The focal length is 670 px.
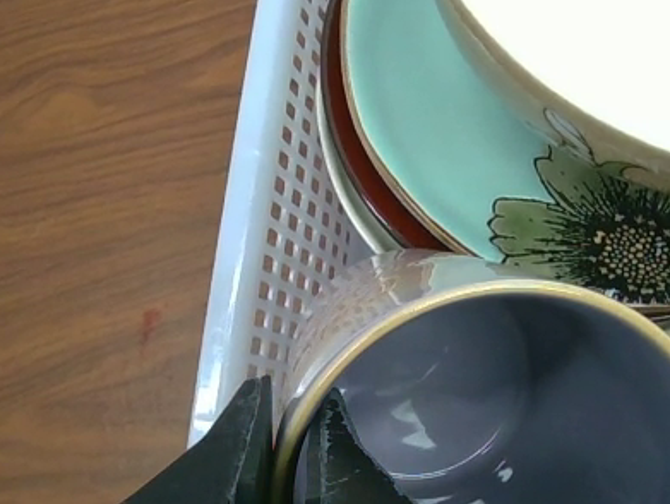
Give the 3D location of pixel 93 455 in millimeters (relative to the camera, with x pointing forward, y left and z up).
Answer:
(334, 124, -104)

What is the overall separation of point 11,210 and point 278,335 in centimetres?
20.7

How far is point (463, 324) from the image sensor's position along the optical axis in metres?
0.180

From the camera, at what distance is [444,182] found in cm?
23.6

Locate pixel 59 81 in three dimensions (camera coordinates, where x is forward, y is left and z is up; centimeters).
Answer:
(39.3, 16.1, 9.9)

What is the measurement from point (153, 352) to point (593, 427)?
24.4 cm

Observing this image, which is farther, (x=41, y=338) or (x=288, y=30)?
(x=41, y=338)

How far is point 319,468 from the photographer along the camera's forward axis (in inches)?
3.71

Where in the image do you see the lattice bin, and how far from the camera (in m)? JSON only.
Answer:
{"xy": [257, 218], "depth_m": 0.247}

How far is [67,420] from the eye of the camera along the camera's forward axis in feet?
1.118

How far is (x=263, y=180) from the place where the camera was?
25.1 cm

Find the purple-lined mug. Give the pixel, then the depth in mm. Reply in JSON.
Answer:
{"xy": [526, 420], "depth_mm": 182}

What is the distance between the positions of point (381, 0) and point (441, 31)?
0.024 meters

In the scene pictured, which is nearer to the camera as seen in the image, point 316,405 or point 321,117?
point 316,405

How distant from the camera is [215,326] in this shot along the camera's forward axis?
0.233 m

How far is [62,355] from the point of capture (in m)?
0.350

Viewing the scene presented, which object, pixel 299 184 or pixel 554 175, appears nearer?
pixel 554 175

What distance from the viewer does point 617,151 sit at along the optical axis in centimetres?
17.3

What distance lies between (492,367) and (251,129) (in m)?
0.126
